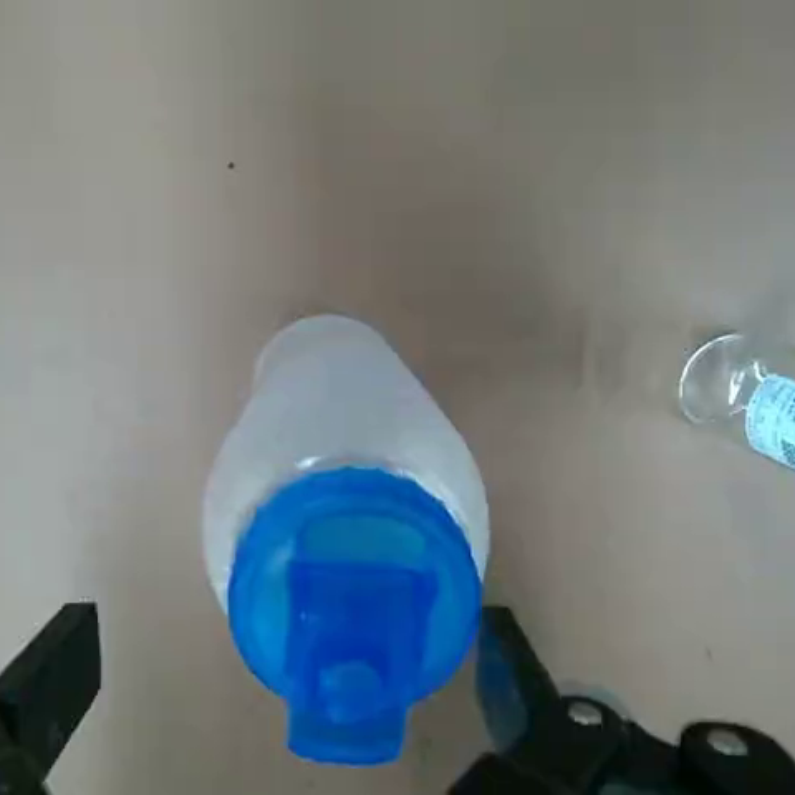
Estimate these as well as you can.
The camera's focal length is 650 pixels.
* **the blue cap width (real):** 5.3 cm
